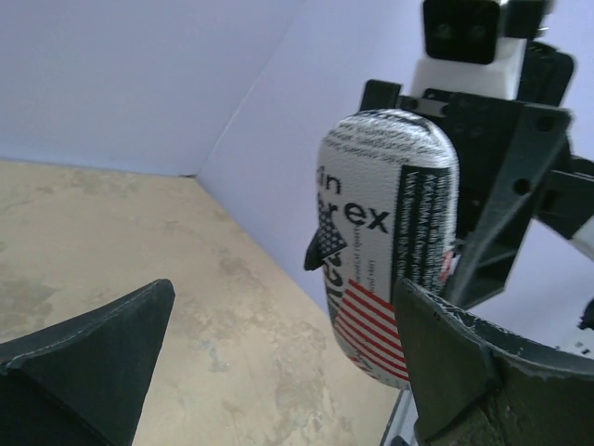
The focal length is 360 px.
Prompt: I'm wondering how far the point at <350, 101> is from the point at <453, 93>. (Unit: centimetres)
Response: 62.9 centimetres.

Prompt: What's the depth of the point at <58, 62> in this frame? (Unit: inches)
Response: 21.8 inches.

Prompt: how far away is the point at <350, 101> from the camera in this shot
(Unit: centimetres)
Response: 80.9 centimetres.

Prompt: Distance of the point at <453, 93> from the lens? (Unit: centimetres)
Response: 21.3 centimetres.

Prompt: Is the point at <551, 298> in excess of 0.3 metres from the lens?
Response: Yes.

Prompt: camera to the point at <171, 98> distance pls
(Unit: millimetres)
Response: 758 millimetres.

